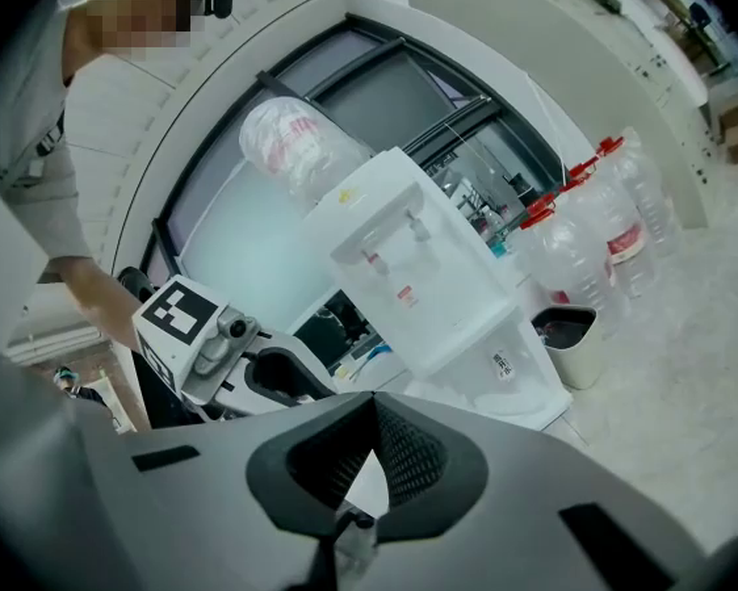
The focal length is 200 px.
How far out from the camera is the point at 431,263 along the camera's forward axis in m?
0.42

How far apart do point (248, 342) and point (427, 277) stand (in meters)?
0.36

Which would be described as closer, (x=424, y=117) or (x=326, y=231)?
(x=326, y=231)

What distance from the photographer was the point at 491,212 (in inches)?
28.34

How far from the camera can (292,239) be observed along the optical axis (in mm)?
1195

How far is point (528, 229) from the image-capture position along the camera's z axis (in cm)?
52.8

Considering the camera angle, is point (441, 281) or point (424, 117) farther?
point (424, 117)

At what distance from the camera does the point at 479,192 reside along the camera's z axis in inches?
48.15

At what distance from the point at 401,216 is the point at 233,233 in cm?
141.4

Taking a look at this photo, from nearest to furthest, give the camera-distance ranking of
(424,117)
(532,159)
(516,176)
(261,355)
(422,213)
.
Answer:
(261,355) < (422,213) < (516,176) < (532,159) < (424,117)

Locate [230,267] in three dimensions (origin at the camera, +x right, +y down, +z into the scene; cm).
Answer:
(-103.9, -21.5, 132.0)

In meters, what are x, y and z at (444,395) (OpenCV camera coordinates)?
(0.192, 0.258, 0.452)

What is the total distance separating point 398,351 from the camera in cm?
42.8

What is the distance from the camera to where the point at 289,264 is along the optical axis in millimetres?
1224

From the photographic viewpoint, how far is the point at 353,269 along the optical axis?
44.0cm

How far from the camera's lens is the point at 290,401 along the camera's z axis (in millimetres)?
160

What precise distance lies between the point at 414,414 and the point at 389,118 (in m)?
1.55

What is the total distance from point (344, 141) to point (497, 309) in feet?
1.89

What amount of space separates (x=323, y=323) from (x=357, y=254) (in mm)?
1189

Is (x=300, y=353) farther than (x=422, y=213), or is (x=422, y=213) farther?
(x=422, y=213)

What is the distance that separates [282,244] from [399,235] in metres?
1.02

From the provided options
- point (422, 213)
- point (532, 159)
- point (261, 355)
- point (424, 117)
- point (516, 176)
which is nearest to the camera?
point (261, 355)

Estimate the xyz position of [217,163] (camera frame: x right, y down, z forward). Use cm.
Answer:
(-128.4, -111.2, 126.4)
